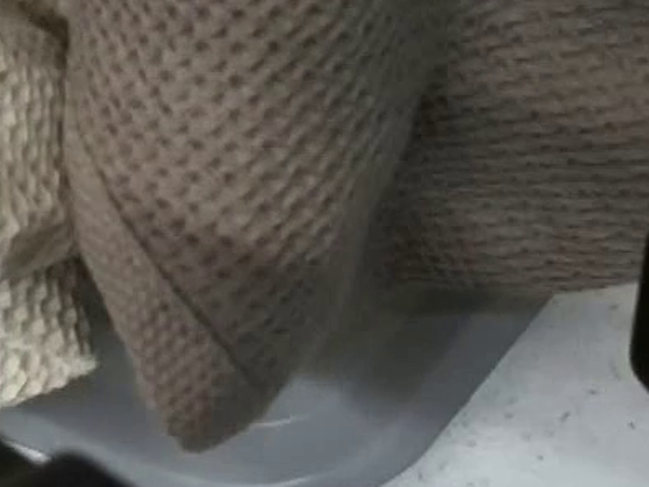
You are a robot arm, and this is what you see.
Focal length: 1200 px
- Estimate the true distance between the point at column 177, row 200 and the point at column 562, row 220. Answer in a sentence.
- The straight-line distance between the point at column 177, row 200 and the point at column 562, row 220 is 3 inches.
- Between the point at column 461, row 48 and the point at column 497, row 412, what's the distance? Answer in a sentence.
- The distance from the point at column 461, row 48 to the point at column 497, row 412 is 5 inches.
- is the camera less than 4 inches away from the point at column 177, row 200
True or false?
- false
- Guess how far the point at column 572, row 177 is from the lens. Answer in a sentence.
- The camera is separated from the point at column 572, row 177 by 10 inches.
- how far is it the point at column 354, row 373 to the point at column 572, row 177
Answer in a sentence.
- Going straight from the point at column 354, row 373 to the point at column 572, row 177 covers 4 inches.
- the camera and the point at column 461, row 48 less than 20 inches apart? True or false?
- true
